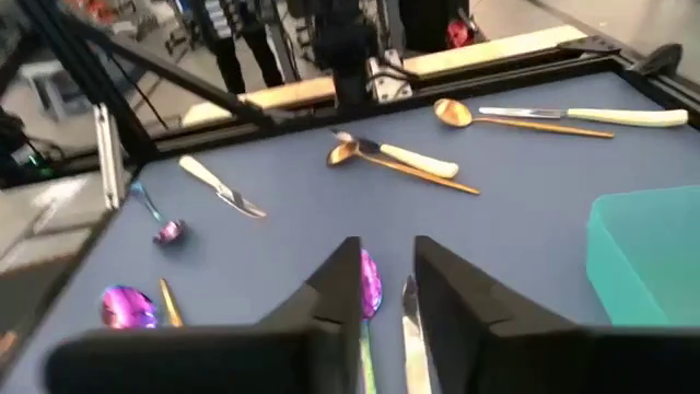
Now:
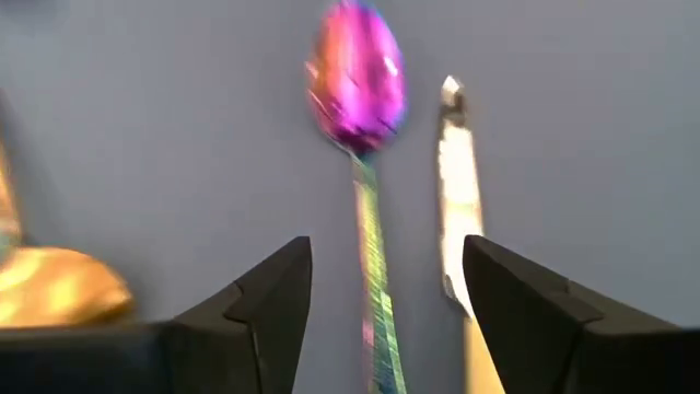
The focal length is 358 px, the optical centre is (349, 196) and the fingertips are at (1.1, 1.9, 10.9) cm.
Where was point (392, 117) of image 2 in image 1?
[374, 301]
